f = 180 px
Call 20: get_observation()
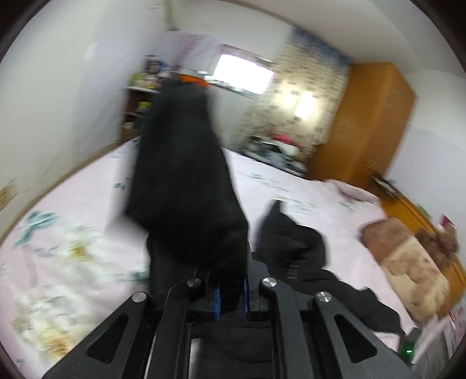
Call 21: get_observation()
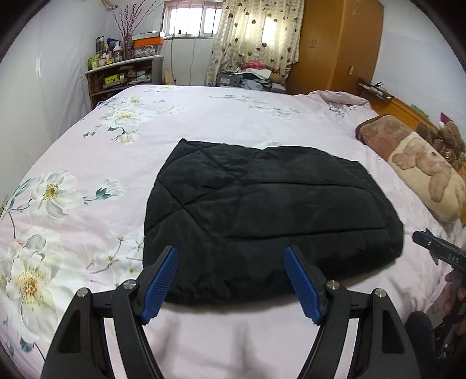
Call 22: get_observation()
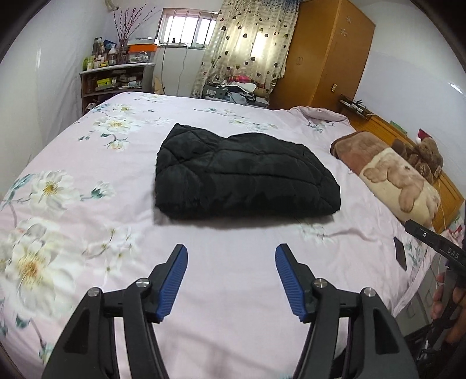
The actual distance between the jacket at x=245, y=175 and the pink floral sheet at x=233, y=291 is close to 9.0 in.
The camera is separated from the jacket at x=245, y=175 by 14.7 in.
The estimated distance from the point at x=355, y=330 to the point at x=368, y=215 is 27.1 in.
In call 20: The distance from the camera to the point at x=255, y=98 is 64.2 in.
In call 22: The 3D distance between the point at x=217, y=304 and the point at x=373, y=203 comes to 30.4 in.
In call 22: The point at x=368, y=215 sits 21.3 in from the camera.
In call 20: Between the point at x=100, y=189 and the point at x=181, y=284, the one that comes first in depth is the point at x=181, y=284.
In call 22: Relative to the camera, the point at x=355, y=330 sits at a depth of 2.0 in.
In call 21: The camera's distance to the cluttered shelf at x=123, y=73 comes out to 45.8 in.
